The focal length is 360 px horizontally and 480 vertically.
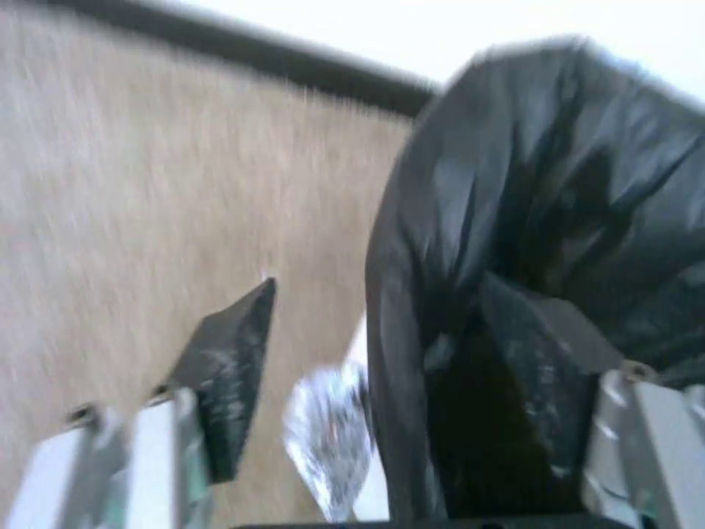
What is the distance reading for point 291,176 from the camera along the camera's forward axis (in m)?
0.466

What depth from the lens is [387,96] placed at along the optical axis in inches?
19.29

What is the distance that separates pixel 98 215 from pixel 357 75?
1.096 feet

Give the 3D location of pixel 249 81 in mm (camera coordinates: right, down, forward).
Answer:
(-141, -193, 492)

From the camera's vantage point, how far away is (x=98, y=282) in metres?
0.374

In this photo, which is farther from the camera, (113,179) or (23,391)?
(113,179)

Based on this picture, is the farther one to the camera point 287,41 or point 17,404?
point 287,41

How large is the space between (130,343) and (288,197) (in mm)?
214

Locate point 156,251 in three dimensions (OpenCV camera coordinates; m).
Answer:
(-0.219, -0.014, 0.398)

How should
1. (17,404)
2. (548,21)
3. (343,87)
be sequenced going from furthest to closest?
(343,87)
(548,21)
(17,404)

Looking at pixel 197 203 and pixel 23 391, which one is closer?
pixel 23 391

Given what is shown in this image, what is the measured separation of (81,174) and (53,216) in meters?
0.047

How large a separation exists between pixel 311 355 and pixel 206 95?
0.298 m

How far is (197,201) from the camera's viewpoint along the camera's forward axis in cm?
42.8

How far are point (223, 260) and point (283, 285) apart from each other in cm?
7.2

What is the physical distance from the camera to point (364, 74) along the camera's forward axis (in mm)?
468

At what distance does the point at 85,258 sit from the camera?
37.9cm

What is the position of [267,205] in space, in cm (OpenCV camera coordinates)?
(-10.5, -5.9, 44.6)

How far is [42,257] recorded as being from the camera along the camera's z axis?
37.0cm

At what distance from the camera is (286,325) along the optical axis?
15.90 inches

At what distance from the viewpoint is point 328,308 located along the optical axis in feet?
1.384

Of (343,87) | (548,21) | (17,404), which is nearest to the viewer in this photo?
(17,404)

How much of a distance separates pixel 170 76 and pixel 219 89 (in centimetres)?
6.4
